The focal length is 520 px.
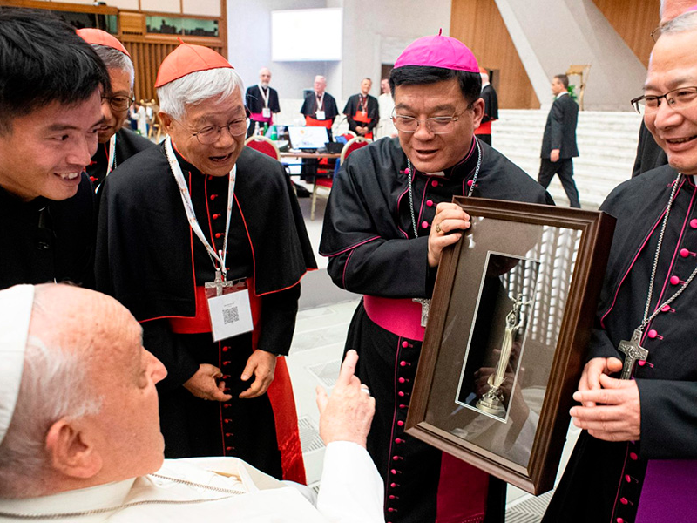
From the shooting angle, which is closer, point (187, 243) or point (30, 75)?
point (30, 75)

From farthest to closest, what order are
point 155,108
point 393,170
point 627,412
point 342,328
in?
point 155,108
point 342,328
point 393,170
point 627,412

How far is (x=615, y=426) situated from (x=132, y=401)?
1.02 metres

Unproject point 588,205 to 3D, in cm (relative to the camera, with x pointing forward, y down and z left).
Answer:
(878, -95, -405)

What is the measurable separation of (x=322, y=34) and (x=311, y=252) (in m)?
15.1

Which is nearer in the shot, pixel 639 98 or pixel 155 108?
pixel 639 98

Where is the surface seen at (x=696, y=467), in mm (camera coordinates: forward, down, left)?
(1226, 486, -821)

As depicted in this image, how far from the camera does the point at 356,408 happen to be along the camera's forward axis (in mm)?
1291

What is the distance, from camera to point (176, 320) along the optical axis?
6.05 ft

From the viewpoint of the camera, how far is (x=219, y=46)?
16221mm

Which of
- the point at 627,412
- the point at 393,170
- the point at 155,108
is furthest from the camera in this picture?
the point at 155,108

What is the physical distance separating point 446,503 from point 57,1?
17.6m

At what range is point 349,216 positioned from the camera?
180cm

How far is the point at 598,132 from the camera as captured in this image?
10591 mm

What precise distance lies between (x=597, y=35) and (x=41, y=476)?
1634cm

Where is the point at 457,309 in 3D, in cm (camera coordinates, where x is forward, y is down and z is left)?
(134, 12, -28)

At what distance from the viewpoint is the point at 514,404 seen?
4.06 feet

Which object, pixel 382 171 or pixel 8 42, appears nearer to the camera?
pixel 8 42

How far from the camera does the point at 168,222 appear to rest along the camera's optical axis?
1.78 metres

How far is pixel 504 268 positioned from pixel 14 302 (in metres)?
1.02

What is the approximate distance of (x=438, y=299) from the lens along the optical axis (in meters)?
1.36

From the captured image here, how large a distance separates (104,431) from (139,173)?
1.09 meters

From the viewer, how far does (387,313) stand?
70.5 inches
